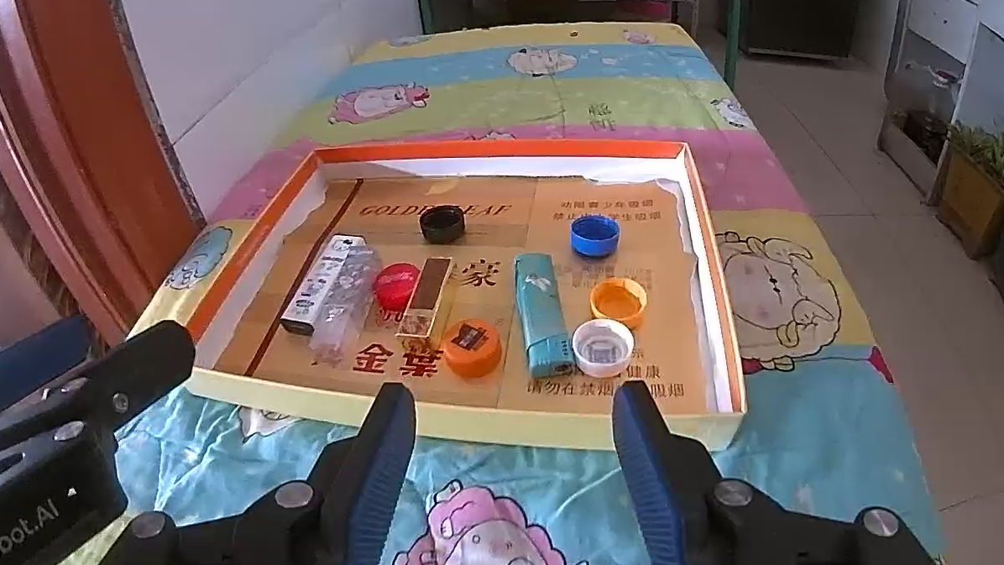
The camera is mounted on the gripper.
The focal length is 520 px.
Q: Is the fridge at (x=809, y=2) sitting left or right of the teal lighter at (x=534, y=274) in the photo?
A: right
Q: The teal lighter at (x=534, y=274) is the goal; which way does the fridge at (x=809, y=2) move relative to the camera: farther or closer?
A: closer
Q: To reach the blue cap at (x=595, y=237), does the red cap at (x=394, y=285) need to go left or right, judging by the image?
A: right
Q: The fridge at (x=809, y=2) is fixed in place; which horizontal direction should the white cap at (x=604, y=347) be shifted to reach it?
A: right
